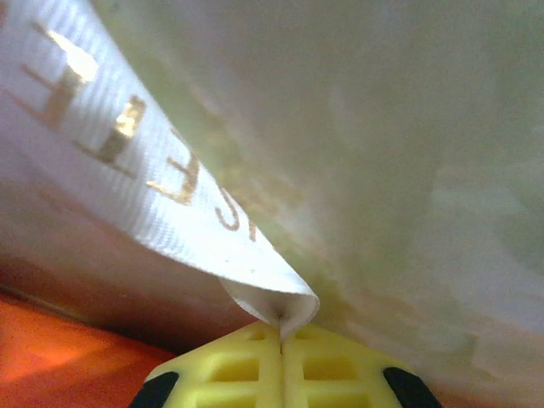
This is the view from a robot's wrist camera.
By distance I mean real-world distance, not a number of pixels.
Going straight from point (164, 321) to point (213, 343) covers two inches.
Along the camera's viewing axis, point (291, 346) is three inches out.
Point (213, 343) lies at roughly three inches from the camera.
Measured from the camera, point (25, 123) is two inches away.
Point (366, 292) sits three inches from the camera.
